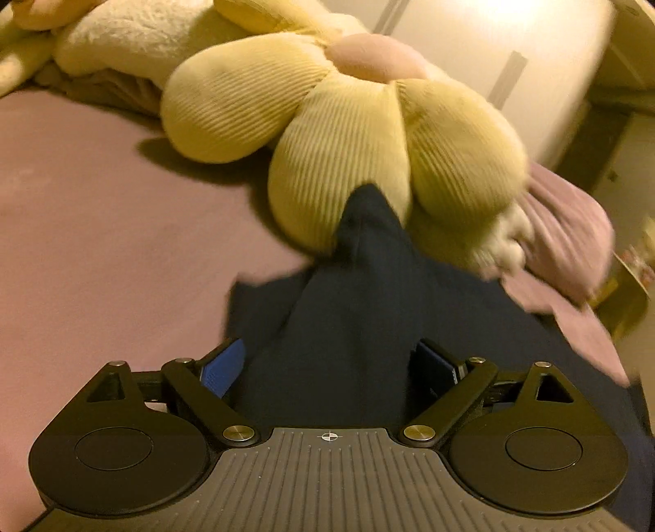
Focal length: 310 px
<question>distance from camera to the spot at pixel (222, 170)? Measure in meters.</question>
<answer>0.342m</answer>
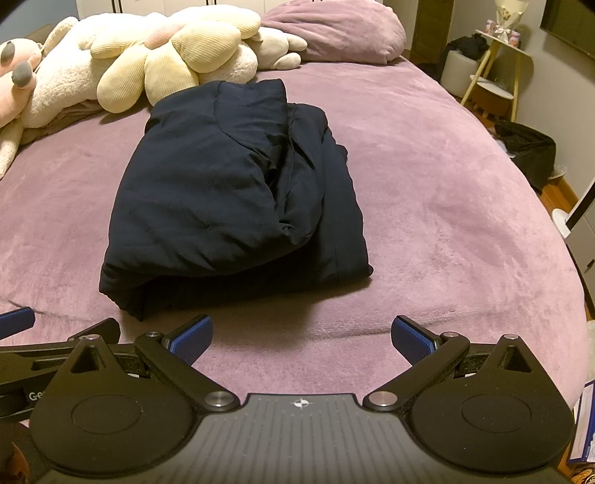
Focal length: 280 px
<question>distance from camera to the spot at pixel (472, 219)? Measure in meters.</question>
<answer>0.337m</answer>
